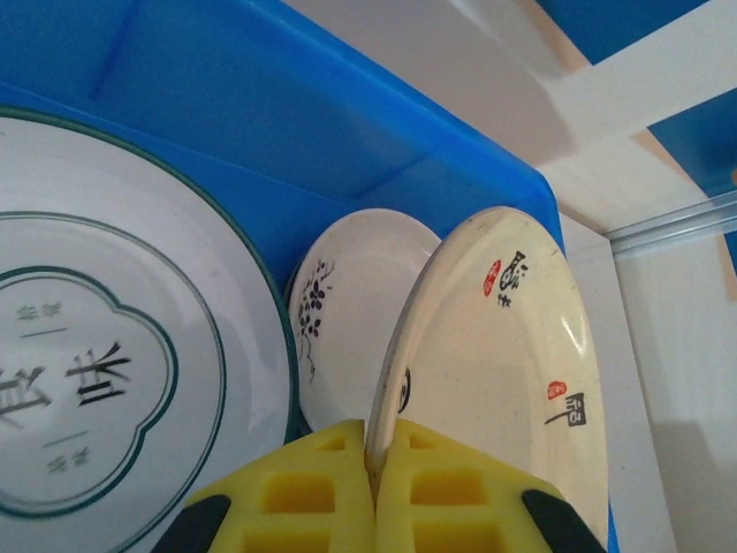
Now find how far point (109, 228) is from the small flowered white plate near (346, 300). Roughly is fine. 5 inches
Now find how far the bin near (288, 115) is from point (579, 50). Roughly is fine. 10 inches
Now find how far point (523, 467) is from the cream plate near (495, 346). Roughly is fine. 2 inches
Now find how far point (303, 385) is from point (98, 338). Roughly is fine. 3 inches
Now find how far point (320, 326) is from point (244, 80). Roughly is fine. 5 inches
